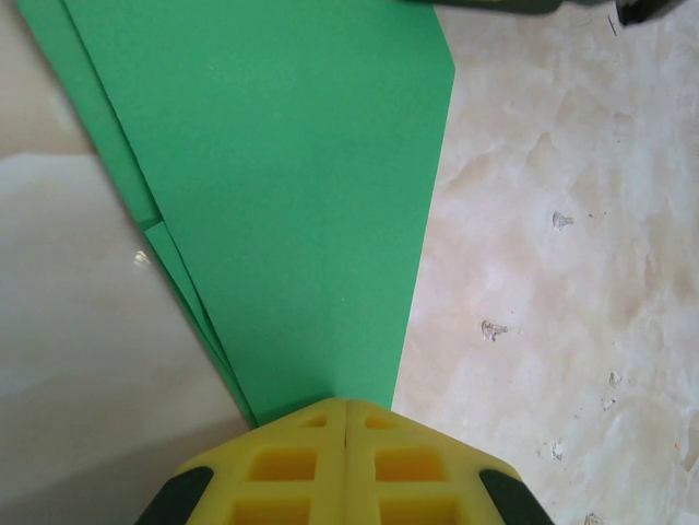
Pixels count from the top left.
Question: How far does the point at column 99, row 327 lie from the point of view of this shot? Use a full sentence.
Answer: The point at column 99, row 327 sits 71 mm from the camera.

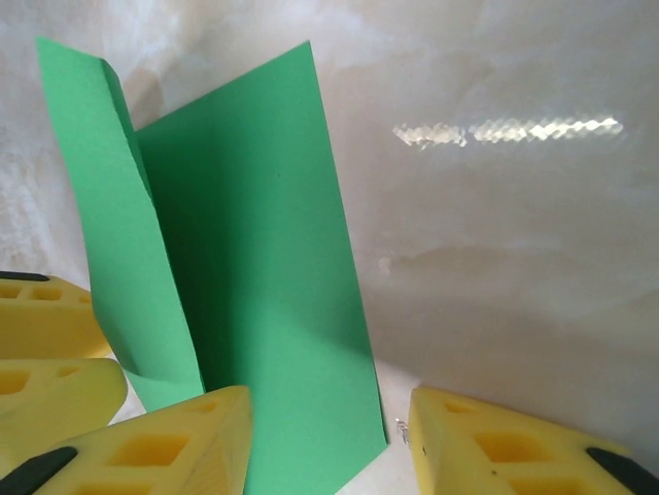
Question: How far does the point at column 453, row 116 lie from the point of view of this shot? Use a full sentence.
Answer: The point at column 453, row 116 sits 68 mm from the camera.

